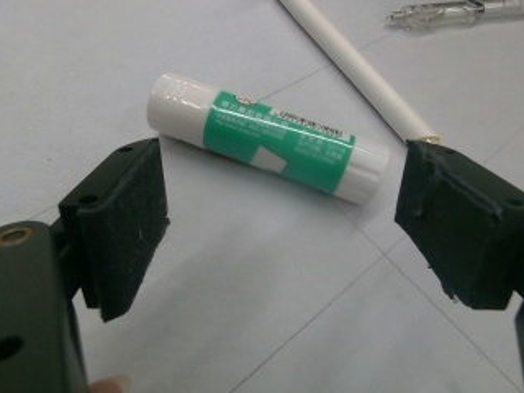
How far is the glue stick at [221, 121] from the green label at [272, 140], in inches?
It's about 0.8 in.
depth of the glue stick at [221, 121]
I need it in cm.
Close to 13.9 cm.
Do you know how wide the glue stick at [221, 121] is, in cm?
I'd estimate 2.3 cm.
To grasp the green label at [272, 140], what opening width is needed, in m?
Maybe 0.023 m.
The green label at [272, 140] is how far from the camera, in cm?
Close to 13.6 cm.
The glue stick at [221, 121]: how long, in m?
Estimated 0.094 m.
